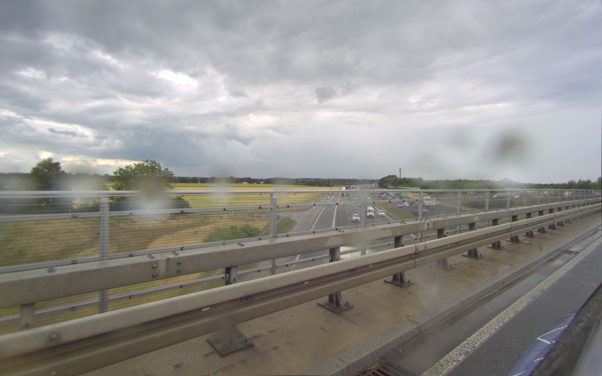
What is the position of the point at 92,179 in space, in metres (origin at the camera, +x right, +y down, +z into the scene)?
(-49.80, -1.25, 75.63)

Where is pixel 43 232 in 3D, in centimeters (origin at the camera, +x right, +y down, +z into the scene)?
(-4019, 735, 4932)

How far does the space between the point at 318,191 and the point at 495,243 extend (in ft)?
16.2

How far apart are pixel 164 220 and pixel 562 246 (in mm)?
68196

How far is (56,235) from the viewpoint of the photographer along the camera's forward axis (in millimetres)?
48820

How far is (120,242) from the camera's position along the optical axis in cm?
4684

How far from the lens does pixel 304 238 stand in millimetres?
47940

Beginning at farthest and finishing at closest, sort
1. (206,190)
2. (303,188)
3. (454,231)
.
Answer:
1. (454,231)
2. (303,188)
3. (206,190)

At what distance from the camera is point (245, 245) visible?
42.8 meters

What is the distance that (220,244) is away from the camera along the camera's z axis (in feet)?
125

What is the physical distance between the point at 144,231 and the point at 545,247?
2380 inches

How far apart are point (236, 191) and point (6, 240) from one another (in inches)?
2454

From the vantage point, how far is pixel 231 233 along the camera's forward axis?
43.8m

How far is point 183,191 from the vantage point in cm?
341

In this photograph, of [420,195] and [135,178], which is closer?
[420,195]

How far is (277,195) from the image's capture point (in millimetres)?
4242

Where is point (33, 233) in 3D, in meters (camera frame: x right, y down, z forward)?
(-41.03, 7.33, 48.50)

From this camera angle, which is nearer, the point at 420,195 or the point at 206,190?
the point at 206,190

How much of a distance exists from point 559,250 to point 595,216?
10.6m

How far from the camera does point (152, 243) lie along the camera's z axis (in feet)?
146

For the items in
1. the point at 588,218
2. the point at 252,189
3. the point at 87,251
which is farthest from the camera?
the point at 87,251

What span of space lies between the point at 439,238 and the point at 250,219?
68.1 metres
